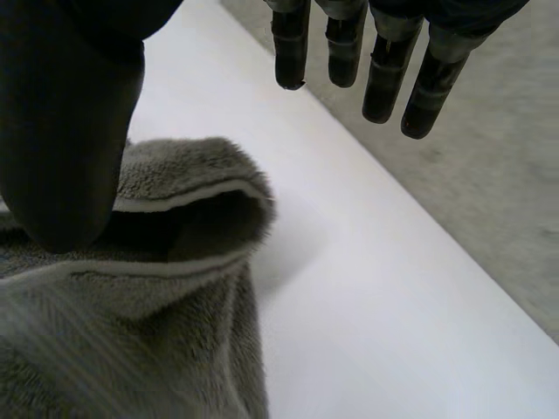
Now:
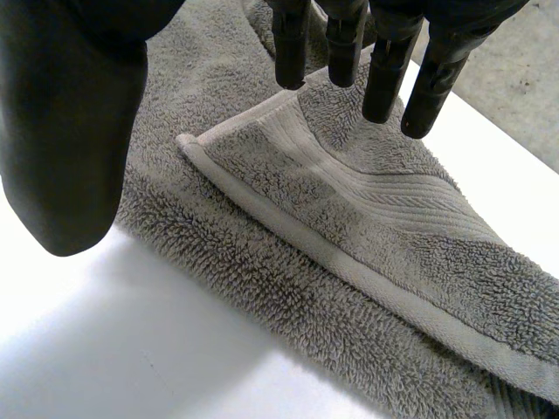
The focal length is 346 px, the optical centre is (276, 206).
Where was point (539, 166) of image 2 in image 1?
[442, 238]
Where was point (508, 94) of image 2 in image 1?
[418, 161]
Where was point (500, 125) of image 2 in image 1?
[410, 190]
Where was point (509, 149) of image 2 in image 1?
[415, 220]
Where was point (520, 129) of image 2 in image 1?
[428, 197]
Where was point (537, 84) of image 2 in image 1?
[444, 155]
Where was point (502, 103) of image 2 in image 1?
[412, 168]
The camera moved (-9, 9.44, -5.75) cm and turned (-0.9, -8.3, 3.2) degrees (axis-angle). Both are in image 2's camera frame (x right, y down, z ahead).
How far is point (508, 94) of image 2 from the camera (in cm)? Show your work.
In image 1: (418, 161)
Lens distortion: small
With the camera's turn undone = (418, 161) rotated by (0.9, 8.3, -3.2) degrees = (478, 142)
Disparity in y = 142 − 94 = 48 px
Pixels from centre = 142 − 206 = -64 px
Depth = (focal length × move down − pixels from centre × move ahead) ÷ disparity = (346 × 9.44 − (-64) × (-5.75)) ÷ 48 = (3266.24 − 368) ÷ 48 = 2898.24 ÷ 48 = 60.4 cm
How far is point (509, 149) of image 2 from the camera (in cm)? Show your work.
In image 1: (415, 220)
Lens distortion: small
With the camera's turn undone = (415, 220) rotated by (0.9, 8.3, -3.2) degrees = (478, 206)
Disparity in y = 206 − 149 = 57 px
Pixels from centre = 206 − 206 = 0 px
Depth = (focal length × move down − pixels from centre × move ahead) ÷ disparity = (346 × 9.44 − 0 × (-5.75)) ÷ 57 = (3266.24 − 0) ÷ 57 = 3266.24 ÷ 57 = 57.3 cm
